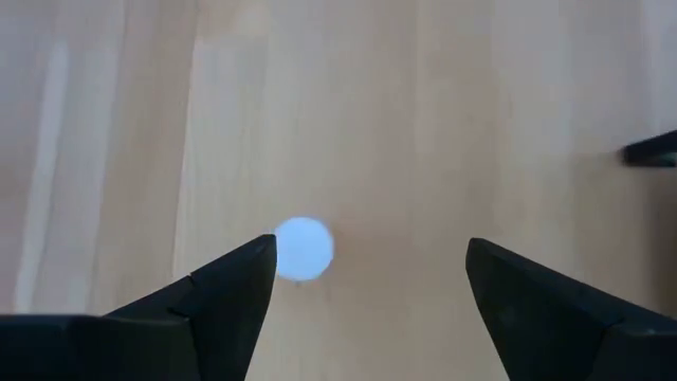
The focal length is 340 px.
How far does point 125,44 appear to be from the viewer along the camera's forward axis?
21.9 cm

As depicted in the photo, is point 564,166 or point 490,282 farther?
point 564,166

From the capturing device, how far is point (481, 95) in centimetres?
20.8

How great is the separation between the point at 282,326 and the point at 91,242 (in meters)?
0.13

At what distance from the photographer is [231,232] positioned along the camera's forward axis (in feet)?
0.67

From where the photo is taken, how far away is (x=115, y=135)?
212 millimetres

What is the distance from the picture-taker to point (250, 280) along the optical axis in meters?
0.08

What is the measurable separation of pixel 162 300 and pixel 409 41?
0.20m

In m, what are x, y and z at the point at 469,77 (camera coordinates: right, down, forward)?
(0.078, -0.071, 0.210)

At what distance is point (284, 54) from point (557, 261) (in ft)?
0.68

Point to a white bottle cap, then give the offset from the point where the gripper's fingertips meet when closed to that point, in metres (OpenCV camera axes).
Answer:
[304,249], offset (-0.025, 0.003, 0.029)

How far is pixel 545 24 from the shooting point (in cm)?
21.2

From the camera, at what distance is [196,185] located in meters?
0.21

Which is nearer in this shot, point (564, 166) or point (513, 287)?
point (513, 287)

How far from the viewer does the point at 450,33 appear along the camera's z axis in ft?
0.70

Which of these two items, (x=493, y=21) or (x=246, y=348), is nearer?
(x=246, y=348)

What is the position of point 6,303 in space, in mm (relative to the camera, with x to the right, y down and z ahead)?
(-200, 65, 202)

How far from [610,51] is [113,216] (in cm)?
32.1
